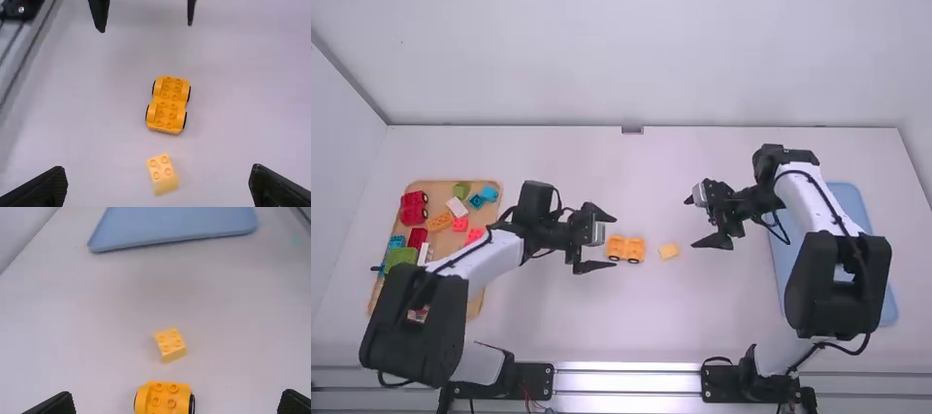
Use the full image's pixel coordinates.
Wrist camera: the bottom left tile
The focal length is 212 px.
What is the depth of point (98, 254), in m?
0.47
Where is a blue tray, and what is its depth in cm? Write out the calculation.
Location: (176, 221)
Edges: (96, 227), (252, 207)
Size in the image = √((252 - 96)² + (227 - 207)²) = 157 px
Real size ≈ 38.6 cm
Distance = focal length · real size / size in the image = 212 · 38.6 / 157 = 52.1 cm
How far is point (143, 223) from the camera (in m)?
0.53
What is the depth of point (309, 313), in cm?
29.0
